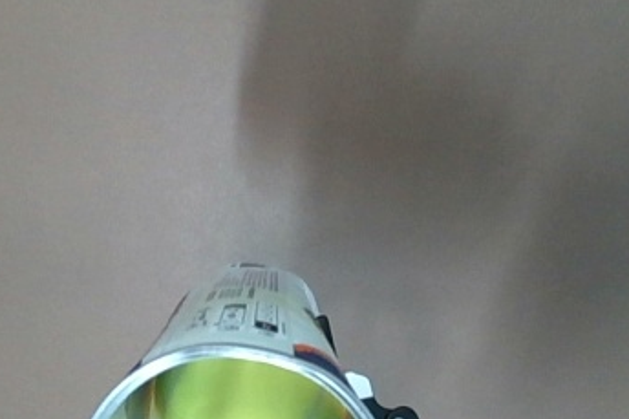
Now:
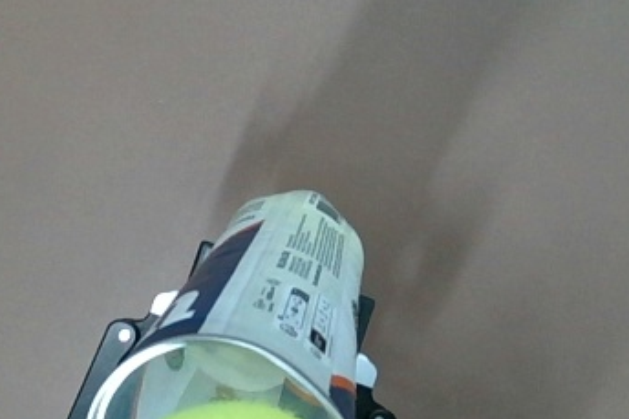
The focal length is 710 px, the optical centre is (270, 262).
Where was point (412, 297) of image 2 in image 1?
[428, 119]
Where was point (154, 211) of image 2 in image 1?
[140, 113]
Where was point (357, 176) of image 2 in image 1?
[333, 11]
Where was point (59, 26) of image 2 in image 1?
out of view
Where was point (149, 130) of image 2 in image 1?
[104, 32]
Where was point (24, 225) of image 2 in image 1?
[23, 167]
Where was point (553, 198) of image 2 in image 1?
out of view
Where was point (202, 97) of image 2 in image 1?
out of view
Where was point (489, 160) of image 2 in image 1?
out of view
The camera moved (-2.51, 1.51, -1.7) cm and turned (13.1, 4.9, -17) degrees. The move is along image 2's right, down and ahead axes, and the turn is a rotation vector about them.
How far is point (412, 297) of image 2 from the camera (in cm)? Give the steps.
In image 1: (428, 119)
Lens distortion: small
Corrected for the turn = (428, 119) rotated by (-13.1, -4.9, 17) degrees = (375, 324)
Shift in x = 375 - 412 = -37 px
Pixels from centre = 375 - 270 = 105 px
Depth = (focal length * move right - pixels from centre * move ahead) / shift = (710 * (-2.51) - 105 * (-1.7)) / (-37) = (-1782.1 - (-178.5)) / (-37) = -1603.6 / (-37) = 43.3 cm
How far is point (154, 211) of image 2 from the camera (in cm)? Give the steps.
In image 1: (140, 113)
Lens distortion: small
Corrected for the turn = (140, 113) rotated by (-13.1, -4.9, 17) degrees = (107, 234)
Shift in x = 107 - 154 = -47 px
Pixels from centre = 107 - 270 = -163 px
Depth = (focal length * move right - pixels from centre * move ahead) / shift = (710 * (-2.51) - (-163) * (-1.7)) / (-47) = (-1782.1 - 277.1) / (-47) = -2059.2 / (-47) = 43.8 cm
